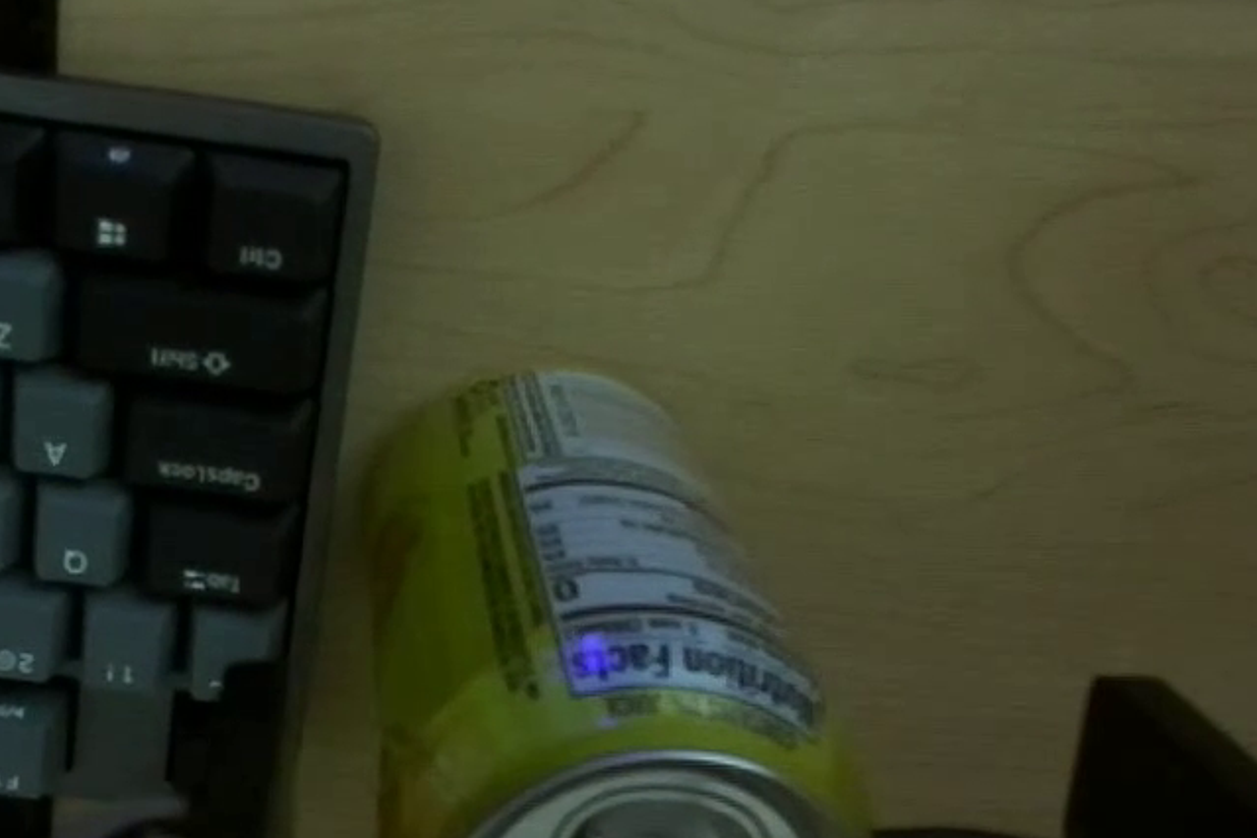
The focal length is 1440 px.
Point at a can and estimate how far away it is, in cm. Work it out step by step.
Pixel: (626, 797)
Edges: (380, 718), (820, 695)
Size in pixels = √((820 − 380)² + (718 − 695)²) = 441 px
True size ≈ 6.0 cm
Depth = focal length × true size ÷ size in pixels = 1440 × 6.0 ÷ 441 = 19.6 cm
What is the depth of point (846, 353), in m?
0.28
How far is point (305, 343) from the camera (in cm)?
24.8
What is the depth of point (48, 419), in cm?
25.2
